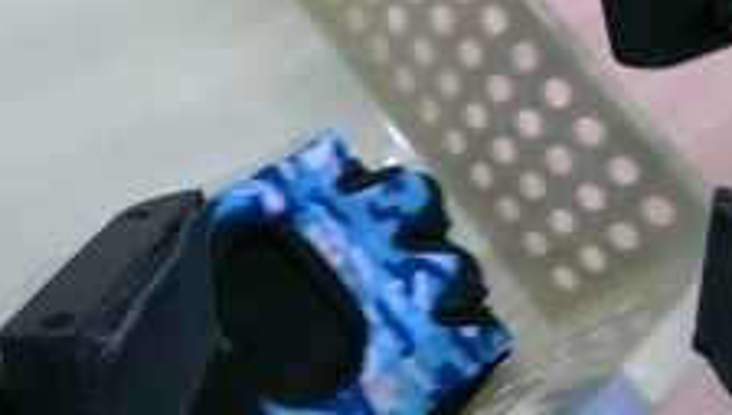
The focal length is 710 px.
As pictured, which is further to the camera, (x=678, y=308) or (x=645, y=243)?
(x=645, y=243)

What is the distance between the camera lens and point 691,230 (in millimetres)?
192

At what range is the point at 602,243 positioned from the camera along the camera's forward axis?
0.709 feet

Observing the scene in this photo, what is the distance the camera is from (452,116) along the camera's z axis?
24.3cm

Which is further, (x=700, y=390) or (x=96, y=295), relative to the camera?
(x=700, y=390)

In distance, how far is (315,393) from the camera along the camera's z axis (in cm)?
18.6

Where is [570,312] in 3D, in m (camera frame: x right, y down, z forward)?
(0.068, 0.035, 0.235)

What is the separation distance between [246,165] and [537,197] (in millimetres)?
97

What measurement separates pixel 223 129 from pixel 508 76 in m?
0.097

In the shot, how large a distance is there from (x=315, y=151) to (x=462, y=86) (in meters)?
0.054

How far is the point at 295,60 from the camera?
269 millimetres

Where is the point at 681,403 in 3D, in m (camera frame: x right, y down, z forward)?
(0.115, 0.072, 0.256)

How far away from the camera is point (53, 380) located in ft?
0.216

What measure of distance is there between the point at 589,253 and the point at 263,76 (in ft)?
0.430

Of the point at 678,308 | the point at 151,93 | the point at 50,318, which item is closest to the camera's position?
the point at 50,318

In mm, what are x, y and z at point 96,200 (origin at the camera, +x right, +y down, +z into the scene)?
(-81, -2, 217)

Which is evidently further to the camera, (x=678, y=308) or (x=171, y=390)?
(x=678, y=308)

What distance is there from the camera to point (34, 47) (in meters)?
0.235

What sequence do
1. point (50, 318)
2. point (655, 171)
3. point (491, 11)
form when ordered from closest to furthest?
1. point (50, 318)
2. point (655, 171)
3. point (491, 11)

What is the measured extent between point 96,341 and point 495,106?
0.178m

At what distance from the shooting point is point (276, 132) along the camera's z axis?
0.824 feet

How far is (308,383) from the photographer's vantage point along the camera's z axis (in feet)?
0.612

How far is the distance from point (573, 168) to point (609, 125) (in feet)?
0.066
